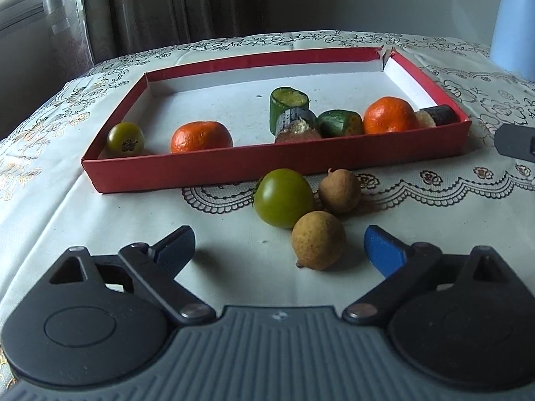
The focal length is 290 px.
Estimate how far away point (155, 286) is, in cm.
7.0
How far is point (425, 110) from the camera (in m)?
0.203
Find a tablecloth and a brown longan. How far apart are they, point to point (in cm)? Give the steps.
Tablecloth: pixel (96, 224), depth: about 17.3 cm
Brown longan: pixel (318, 240), depth: about 13.3 cm
Gap across the image: about 15.2 cm
Depth gap = 17.3 - 13.3 = 4.0 cm
Distance = sqrt(gap across the image^2 + depth gap^2) = sqrt(15.2^2 + 4.0^2) = 15.7 cm
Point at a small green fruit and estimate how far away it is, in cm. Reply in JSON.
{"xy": [126, 137], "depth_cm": 21.0}
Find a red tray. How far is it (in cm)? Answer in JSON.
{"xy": [249, 163], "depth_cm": 18.7}
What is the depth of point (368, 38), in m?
0.523
